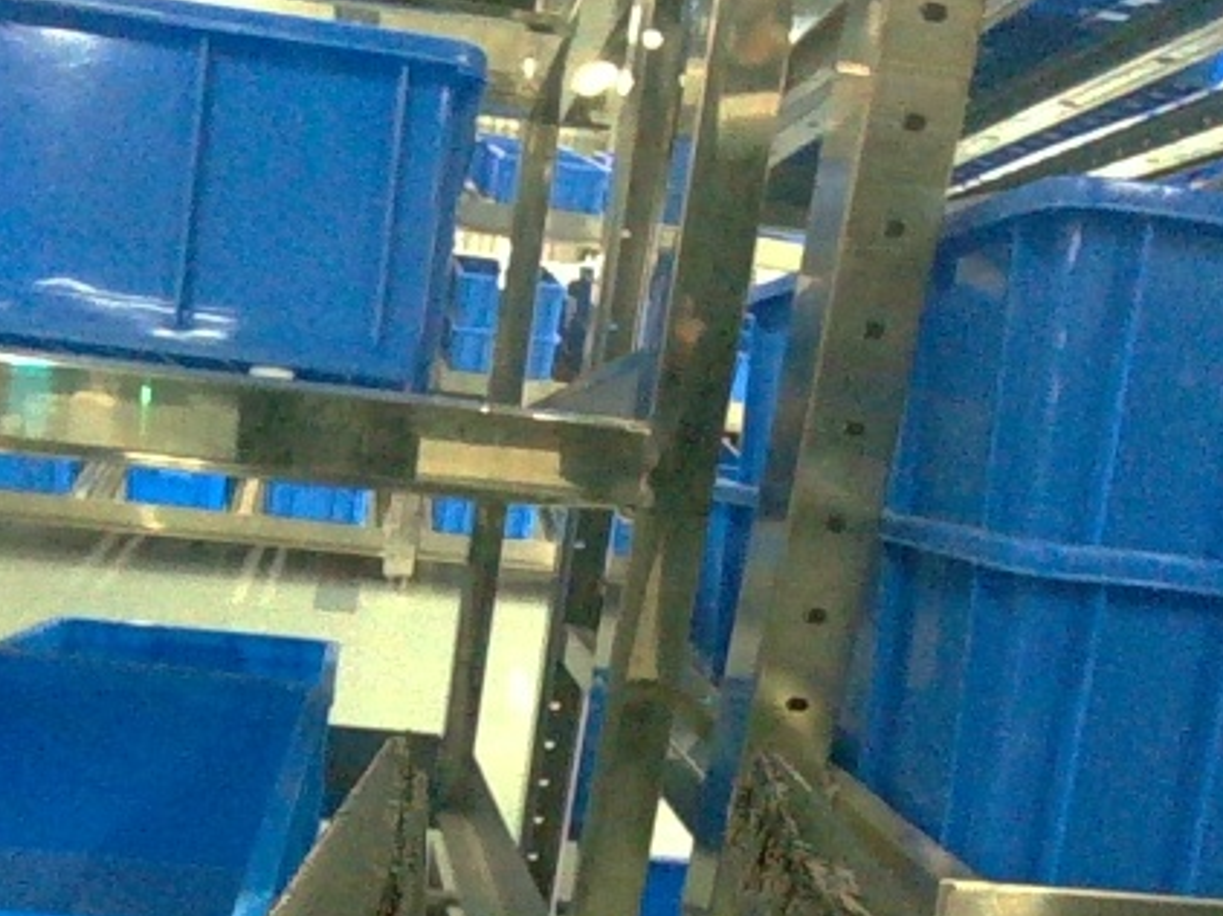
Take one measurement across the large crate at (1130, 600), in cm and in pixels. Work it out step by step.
Actual span: about 31.1 cm
Edges: (1108, 884), (1163, 191)
Apparent span = sqrt((1163 - 1108)^2 + (884 - 191)^2) = 695 px
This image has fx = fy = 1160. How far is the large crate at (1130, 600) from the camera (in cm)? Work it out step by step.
Distance from the camera = focal length * actual span / apparent span = 1160 * 31.1 / 695 = 51.9 cm
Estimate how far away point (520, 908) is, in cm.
94.4
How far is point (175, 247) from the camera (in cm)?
58.3
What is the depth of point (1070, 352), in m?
0.511
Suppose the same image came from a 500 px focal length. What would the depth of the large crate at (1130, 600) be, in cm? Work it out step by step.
Distance from the camera = focal length * actual span / apparent span = 500 * 31.1 / 695 = 22.4 cm
